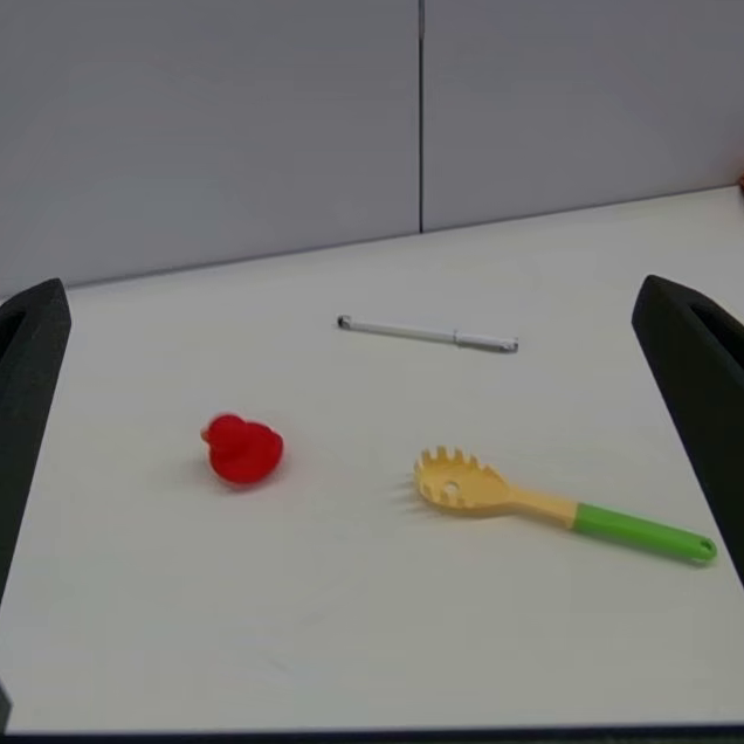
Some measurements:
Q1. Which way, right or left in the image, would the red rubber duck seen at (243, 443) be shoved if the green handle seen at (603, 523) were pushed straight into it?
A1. left

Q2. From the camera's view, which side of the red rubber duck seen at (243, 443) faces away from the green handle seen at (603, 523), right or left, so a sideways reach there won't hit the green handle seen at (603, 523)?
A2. left

